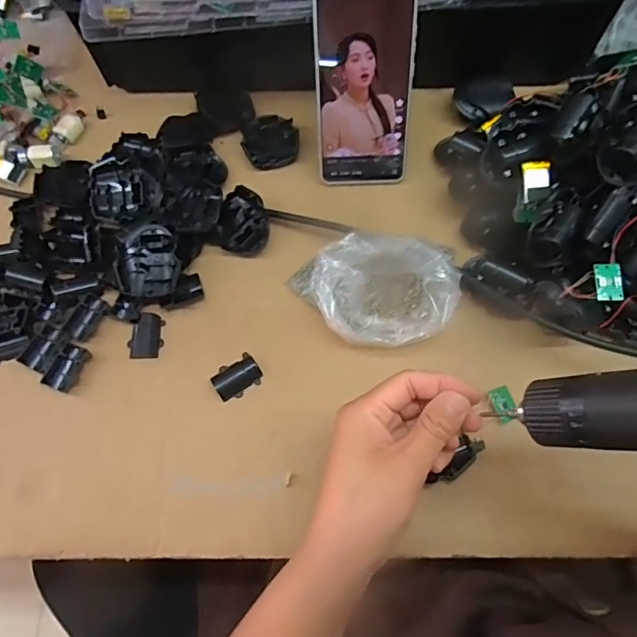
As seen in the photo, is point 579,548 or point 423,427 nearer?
point 423,427

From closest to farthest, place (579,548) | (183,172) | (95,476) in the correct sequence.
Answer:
(579,548), (95,476), (183,172)

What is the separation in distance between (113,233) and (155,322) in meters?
0.090

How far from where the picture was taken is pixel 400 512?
0.263m

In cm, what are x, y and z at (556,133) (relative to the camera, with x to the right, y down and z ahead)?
(17.8, -13.8, 37.0)

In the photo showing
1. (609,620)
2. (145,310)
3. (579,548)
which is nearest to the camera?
(609,620)

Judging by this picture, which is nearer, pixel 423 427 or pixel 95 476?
pixel 423 427

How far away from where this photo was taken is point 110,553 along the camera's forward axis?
35.7 centimetres

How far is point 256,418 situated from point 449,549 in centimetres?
16.7

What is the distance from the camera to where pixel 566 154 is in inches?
14.86

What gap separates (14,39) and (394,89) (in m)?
0.391

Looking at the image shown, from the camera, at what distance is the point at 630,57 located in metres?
0.376

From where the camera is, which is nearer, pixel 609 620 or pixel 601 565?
pixel 609 620

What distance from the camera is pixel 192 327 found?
1.396 ft

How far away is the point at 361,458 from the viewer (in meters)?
0.268

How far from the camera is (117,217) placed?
0.447 m

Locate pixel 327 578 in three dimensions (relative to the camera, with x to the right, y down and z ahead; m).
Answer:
(0.005, 0.135, 0.258)

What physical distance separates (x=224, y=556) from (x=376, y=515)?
14.6 centimetres

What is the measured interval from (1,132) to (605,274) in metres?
0.540

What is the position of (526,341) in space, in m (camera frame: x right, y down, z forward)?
(0.166, 0.018, 0.397)

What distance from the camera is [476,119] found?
47.1 cm

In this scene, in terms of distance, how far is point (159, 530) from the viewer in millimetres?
359

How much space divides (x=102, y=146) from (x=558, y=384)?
1.522ft
